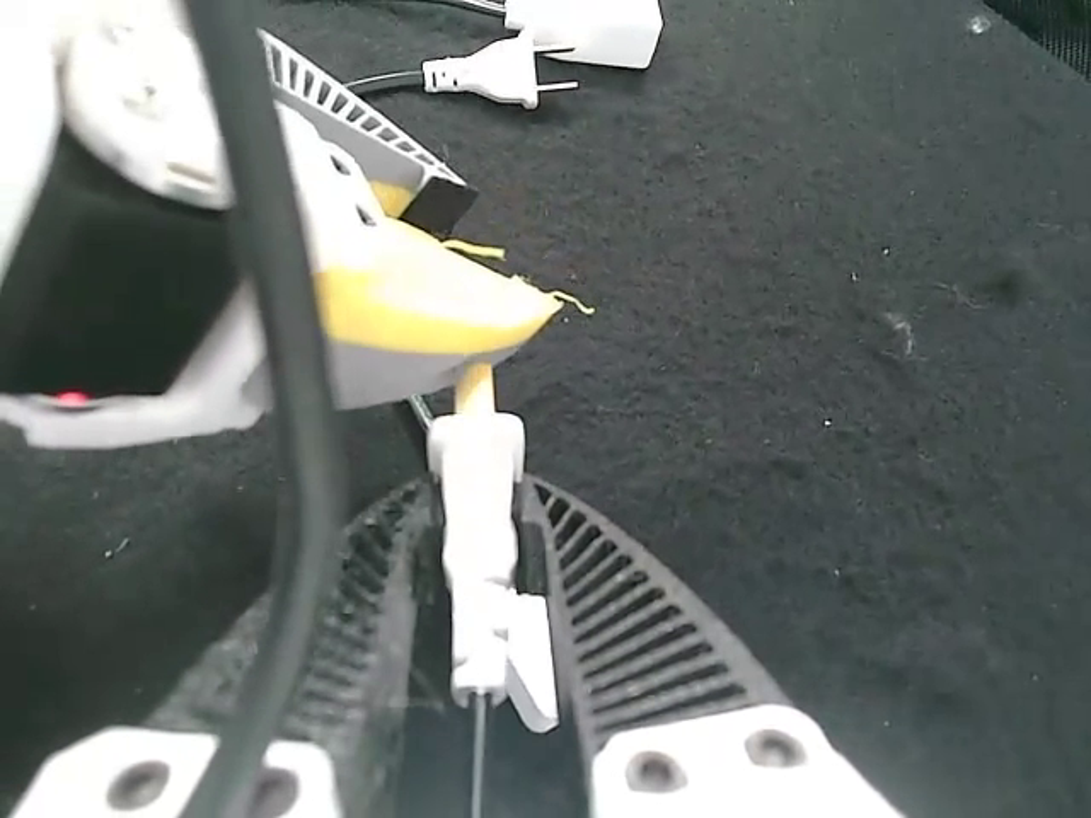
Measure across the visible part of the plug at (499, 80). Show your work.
True span ≈ 2.0 cm
Edges: (489, 46), (506, 103)
Span in pixels = sqrt((506 - 489)^2 + (103 - 46)^2) = 59 px
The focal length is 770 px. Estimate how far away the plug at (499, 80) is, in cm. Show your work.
Depth = focal length * true span / span in pixels = 770 * 2.0 / 59 = 26.1 cm
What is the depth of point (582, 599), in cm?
9.9
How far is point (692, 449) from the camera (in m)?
0.22
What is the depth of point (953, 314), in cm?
26.2
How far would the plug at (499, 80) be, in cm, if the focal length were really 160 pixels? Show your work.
Depth = focal length * true span / span in pixels = 160 * 2.0 / 59 = 5.4 cm
